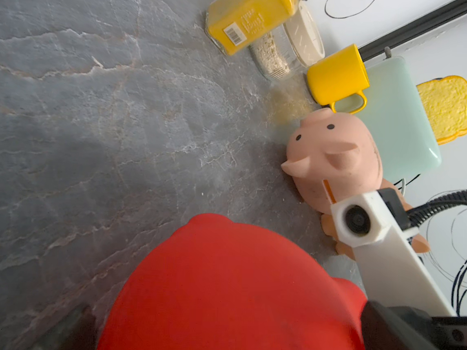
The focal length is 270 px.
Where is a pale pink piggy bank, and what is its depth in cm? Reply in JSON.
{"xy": [333, 164], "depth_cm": 28.4}
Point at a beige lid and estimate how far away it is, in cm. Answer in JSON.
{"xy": [303, 34], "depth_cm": 31.8}
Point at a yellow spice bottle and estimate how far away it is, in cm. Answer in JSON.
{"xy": [262, 0], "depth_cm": 24.5}
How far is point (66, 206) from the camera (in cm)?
12.8
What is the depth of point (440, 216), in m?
0.643
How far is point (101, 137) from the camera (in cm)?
15.2
